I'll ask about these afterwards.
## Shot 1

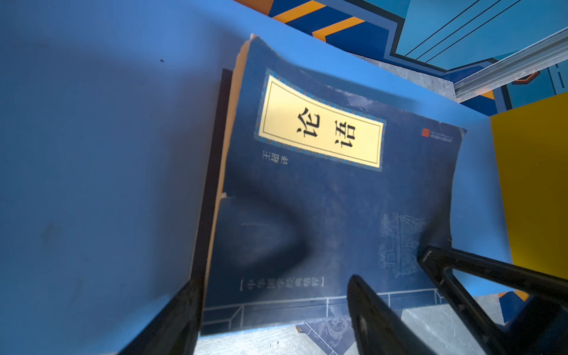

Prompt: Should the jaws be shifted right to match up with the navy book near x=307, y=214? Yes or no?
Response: yes

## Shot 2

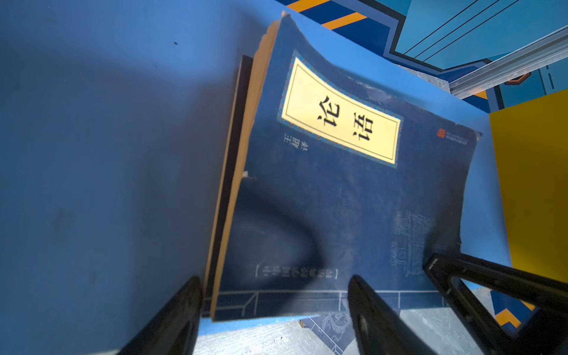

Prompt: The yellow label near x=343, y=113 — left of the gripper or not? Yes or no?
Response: no

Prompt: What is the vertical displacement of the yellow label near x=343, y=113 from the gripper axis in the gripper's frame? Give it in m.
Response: Offset is 0.065 metres up.

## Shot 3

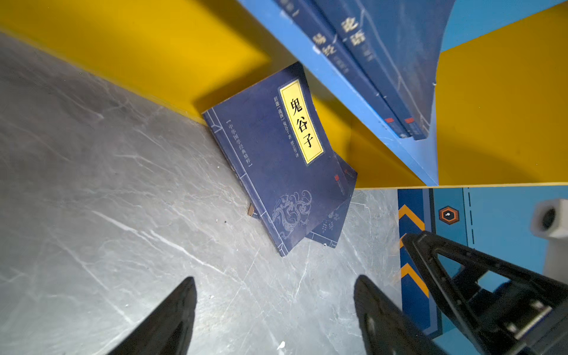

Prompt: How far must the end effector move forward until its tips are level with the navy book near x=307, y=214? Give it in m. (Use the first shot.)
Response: The navy book near x=307, y=214: 0.028 metres.

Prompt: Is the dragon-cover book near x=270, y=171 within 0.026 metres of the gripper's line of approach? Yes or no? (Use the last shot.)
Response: yes

